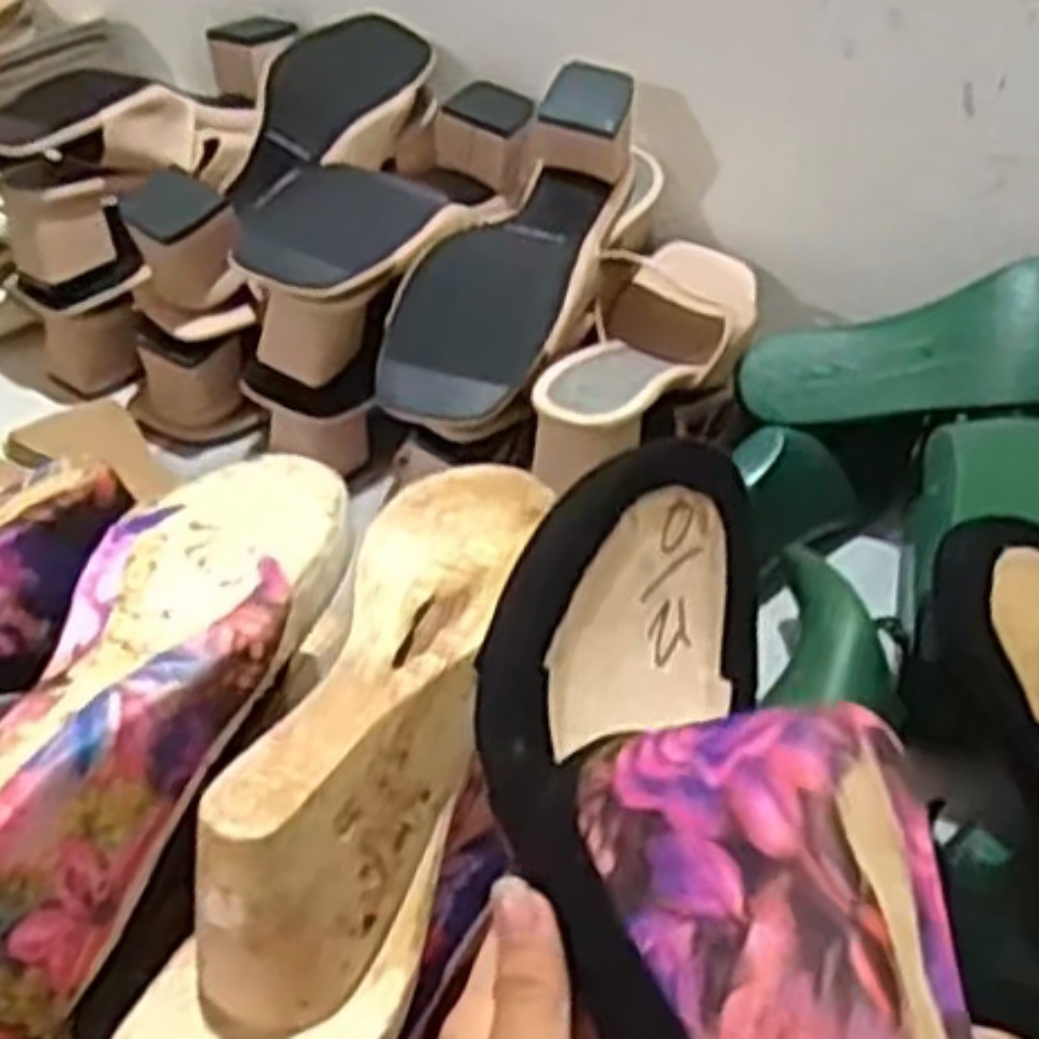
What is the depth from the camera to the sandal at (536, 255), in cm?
77.8
